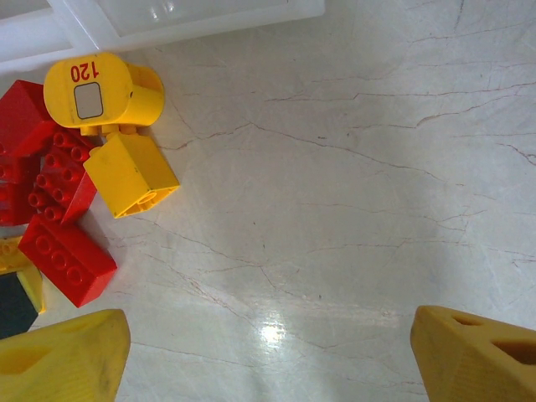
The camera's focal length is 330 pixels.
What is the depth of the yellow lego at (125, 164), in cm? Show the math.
Real span ≈ 5.0 cm
Edges: (108, 136), (151, 207)
Span in the image = √((151 − 108)² + (207 − 136)²) = 83 px
Distance = focal length × real span / span in the image = 330 × 5.0 / 83 = 19.9 cm
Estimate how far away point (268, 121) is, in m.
0.190
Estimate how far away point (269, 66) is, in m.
0.185
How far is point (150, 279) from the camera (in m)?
0.229
